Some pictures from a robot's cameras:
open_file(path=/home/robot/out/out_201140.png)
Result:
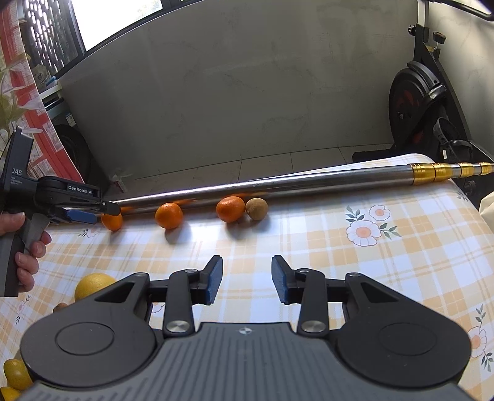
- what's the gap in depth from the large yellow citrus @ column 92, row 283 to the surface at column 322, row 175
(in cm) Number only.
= 9.1
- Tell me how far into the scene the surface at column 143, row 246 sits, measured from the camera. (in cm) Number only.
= 28.5
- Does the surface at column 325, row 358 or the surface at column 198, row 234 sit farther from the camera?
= surface at column 198, row 234
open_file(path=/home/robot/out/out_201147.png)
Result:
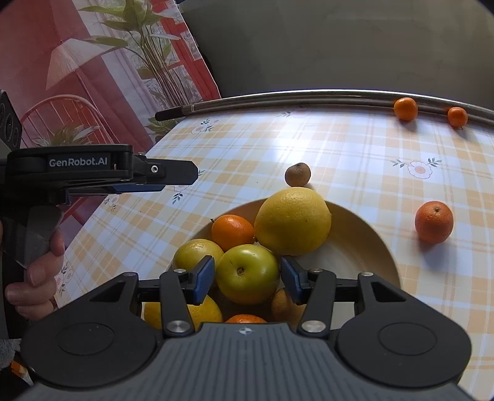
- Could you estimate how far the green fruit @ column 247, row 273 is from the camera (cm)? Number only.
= 12.8
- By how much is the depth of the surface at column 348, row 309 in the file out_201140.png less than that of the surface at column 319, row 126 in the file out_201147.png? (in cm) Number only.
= 24.4
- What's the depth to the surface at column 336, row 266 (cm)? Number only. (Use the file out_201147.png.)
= 16.8
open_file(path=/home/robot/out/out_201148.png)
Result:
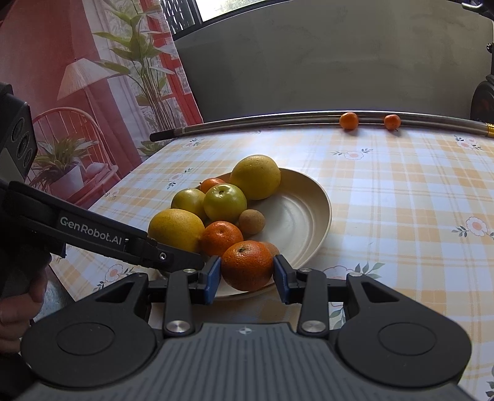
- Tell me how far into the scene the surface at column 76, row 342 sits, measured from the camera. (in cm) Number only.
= 4.0
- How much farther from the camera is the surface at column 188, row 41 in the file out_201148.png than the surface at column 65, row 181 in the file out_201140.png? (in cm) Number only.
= 115.9
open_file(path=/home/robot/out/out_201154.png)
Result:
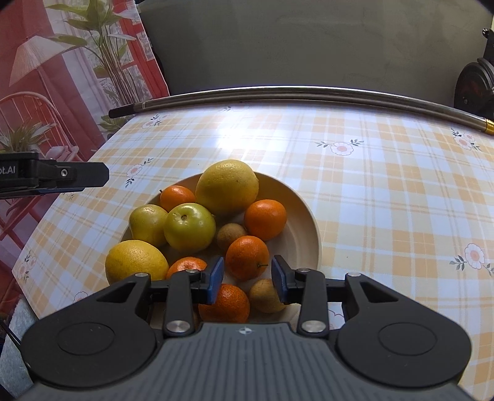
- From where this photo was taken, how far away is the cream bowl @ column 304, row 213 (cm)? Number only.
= 17.4
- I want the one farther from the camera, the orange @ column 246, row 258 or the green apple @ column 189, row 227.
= green apple
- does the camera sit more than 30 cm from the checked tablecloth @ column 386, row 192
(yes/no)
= No
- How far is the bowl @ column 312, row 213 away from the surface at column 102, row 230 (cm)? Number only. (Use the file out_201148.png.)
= 19.8
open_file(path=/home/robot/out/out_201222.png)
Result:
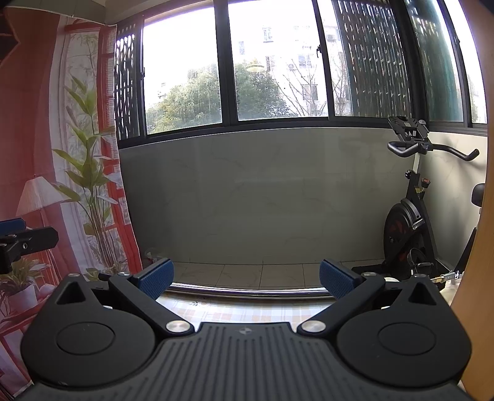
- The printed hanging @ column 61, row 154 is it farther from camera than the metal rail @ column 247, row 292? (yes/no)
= Yes
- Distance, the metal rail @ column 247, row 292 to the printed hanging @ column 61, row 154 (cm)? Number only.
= 86.9
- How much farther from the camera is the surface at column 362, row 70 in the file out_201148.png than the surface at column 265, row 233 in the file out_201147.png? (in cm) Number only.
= 86.4
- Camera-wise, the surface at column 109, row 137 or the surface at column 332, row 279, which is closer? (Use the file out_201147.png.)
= surface at column 332, row 279
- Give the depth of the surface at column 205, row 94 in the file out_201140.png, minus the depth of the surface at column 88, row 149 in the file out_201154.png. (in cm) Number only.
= 42.5
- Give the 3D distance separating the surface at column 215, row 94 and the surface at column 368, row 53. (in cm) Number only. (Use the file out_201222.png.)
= 122.7
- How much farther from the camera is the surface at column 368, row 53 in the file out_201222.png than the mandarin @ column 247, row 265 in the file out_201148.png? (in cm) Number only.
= 114.6
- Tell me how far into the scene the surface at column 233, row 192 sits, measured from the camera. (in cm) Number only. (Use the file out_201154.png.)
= 17.8
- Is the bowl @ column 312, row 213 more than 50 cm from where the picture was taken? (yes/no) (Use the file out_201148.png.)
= No
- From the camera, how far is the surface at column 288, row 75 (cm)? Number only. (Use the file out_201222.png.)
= 141.8
